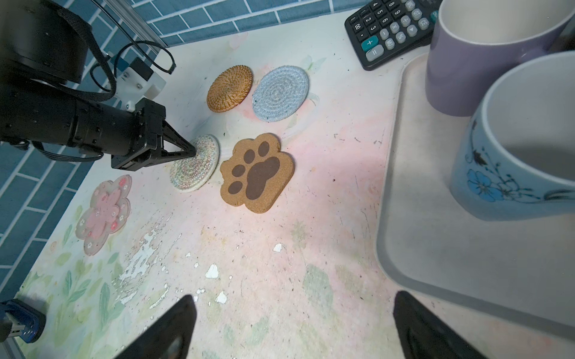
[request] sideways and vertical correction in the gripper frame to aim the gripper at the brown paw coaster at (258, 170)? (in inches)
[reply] The sideways and vertical offset from the gripper's axis to the brown paw coaster at (258, 170) is 1.8 inches left and 1.1 inches down.
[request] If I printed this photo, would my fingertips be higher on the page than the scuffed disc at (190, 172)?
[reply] No.
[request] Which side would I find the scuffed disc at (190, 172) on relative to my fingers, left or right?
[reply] From the hand's current position, the scuffed disc at (190, 172) is to the left.
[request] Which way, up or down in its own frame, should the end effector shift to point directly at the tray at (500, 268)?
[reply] For pointing at the tray at (500, 268), the required vertical shift in the tool frame is down.
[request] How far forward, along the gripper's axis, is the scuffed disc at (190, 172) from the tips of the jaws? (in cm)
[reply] The approach-axis offset between the TCP and the scuffed disc at (190, 172) is 27.3 centimetres.
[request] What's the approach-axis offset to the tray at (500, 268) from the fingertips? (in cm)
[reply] Counting only the direction the gripper points, the tray at (500, 268) is ahead of the jaw tips by 6.1 centimetres.
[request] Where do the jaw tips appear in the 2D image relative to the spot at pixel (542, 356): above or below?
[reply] The jaw tips appear above the spot at pixel (542, 356) in the 2D image.
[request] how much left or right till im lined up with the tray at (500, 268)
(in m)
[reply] The left-right offset of the tray at (500, 268) with respect to the end effector is 0.179 metres right.
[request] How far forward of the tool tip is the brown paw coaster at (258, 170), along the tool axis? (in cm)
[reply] The gripper's remaining advance to be level with the brown paw coaster at (258, 170) is 22.1 centimetres.
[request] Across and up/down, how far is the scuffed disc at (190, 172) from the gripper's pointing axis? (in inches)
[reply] Aligning the claw with the scuffed disc at (190, 172) in the gripper frame takes 7.0 inches left and 2.1 inches down.
